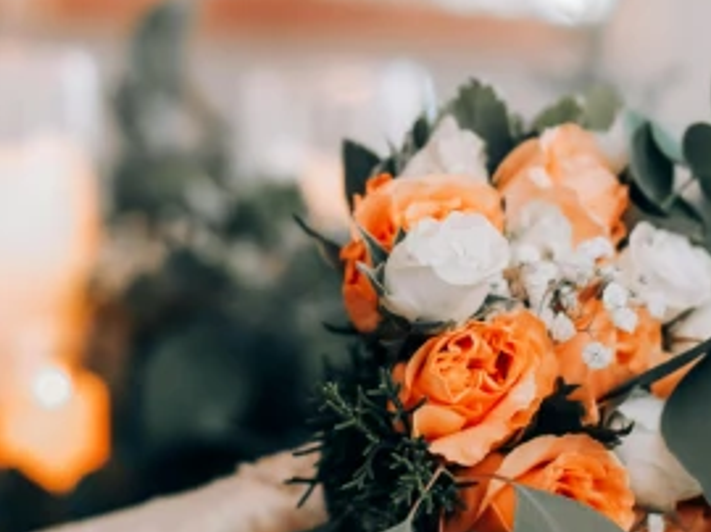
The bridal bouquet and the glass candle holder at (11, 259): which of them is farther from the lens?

The glass candle holder

